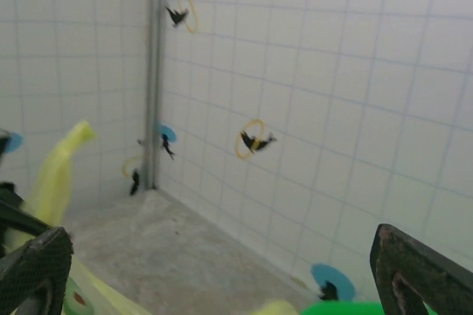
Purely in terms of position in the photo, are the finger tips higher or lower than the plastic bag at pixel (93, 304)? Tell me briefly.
In the photo, the finger tips appear higher than the plastic bag at pixel (93, 304).
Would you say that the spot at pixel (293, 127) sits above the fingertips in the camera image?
Yes.
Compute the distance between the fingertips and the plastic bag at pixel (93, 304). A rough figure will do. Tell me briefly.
27 centimetres in a straight line.
